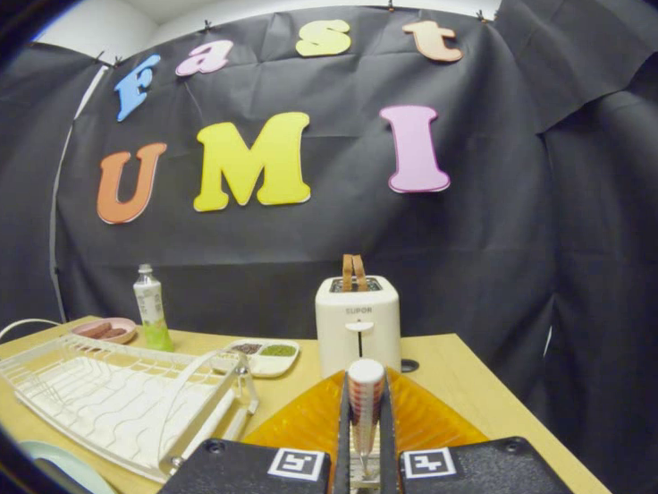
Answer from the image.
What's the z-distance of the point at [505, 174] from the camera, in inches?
27.3 inches or so.
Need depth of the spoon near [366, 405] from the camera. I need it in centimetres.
It's about 10.5 centimetres away.
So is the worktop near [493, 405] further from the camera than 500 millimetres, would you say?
No
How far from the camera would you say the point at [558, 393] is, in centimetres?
It's roughly 50.4 centimetres from the lens.
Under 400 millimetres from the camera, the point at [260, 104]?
No
